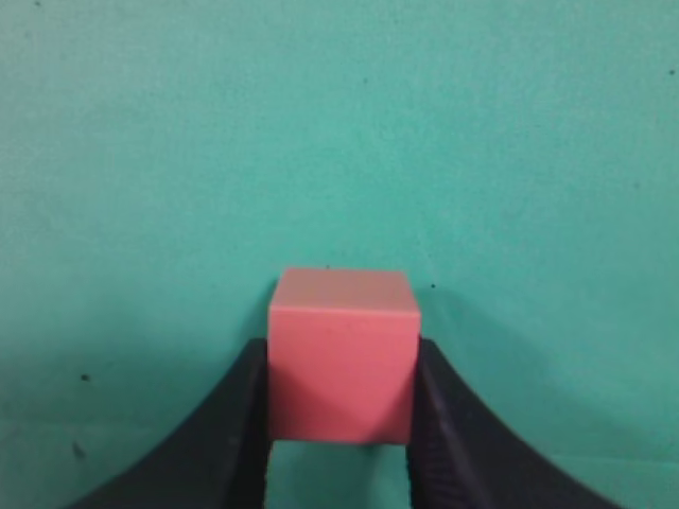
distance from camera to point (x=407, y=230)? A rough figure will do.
Approx. 14 cm
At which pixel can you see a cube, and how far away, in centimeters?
(x=342, y=354), 11 cm
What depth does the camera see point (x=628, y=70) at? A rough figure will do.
Approx. 14 cm
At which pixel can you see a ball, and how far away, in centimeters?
Not in this picture
